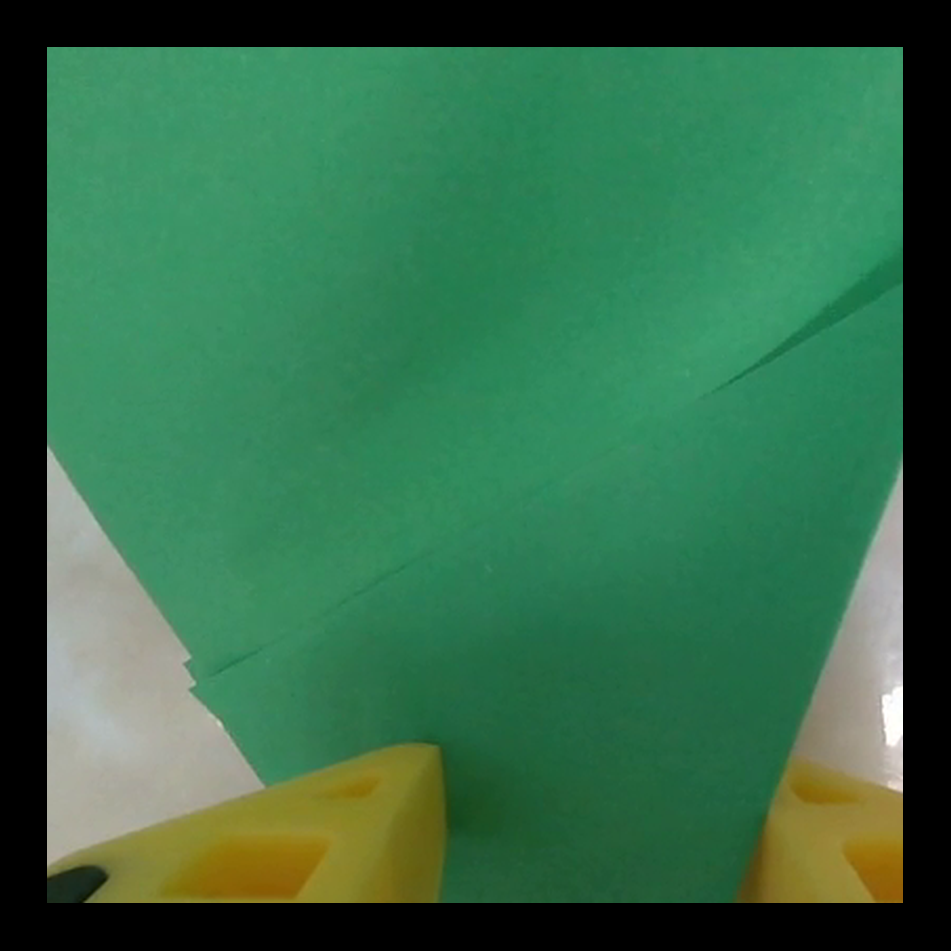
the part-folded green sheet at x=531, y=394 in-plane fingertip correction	left: 1 cm; up: 4 cm
